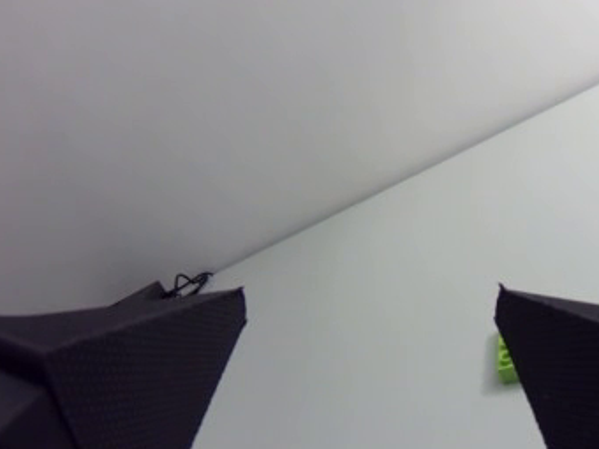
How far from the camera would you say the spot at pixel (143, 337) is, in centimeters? 7.0
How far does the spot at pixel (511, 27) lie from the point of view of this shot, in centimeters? 64.5
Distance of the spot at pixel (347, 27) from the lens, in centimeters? 67.8
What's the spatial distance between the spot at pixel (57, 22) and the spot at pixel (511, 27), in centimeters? 98.1
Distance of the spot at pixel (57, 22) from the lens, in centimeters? 69.1
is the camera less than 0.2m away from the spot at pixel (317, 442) no
